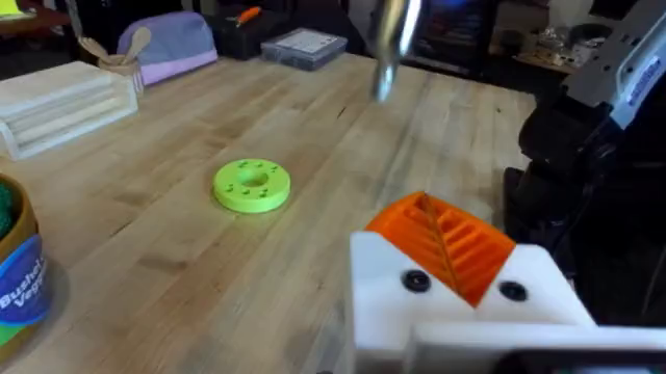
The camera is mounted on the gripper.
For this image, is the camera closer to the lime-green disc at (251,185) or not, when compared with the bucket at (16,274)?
No

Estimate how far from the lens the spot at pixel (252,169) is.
0.464 m

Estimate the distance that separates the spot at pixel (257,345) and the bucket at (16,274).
0.170 m

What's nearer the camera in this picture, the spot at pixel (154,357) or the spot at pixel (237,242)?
The spot at pixel (154,357)

